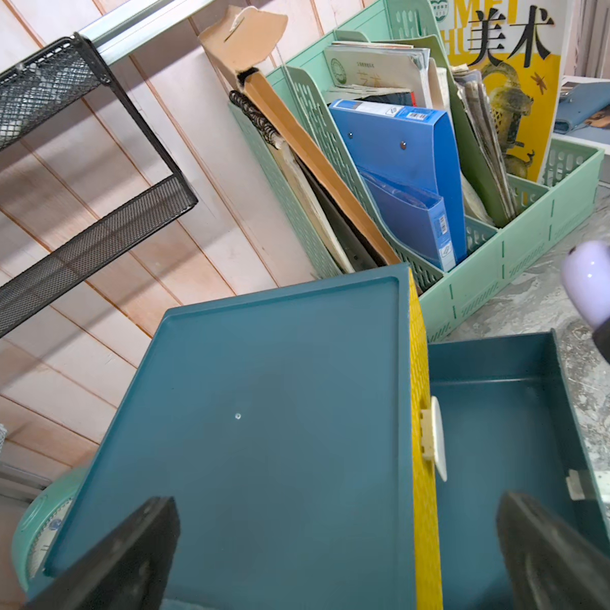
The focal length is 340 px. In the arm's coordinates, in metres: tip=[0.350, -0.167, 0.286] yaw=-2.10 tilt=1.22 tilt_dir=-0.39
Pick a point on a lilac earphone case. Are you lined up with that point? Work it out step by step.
Lilac earphone case: at (597, 283)
Where the gripper would land, going straight down: (386, 541)
Error right in the picture ≈ 0.096 m
Error up in the picture ≈ 0.065 m
Picture right, in the arm's axes = (cos(yaw), sin(yaw)) = (cos(-2.10), sin(-2.10)) = (-0.505, -0.863)
Picture up, in the arm's axes = (-sin(yaw), cos(yaw)) = (0.863, -0.505)
Move = error right · picture right + error up · picture up = 0.096 · (-0.505, -0.863) + 0.065 · (0.863, -0.505) = (0.008, -0.116) m
Goal = tip + move = (0.350, -0.167) + (0.008, -0.116) = (0.358, -0.283) m
Distance to move = √(0.008² + (-0.116)²) = 0.116 m
Lined up (within 0.02 m)? 0.116 ≥ 0.02, so no
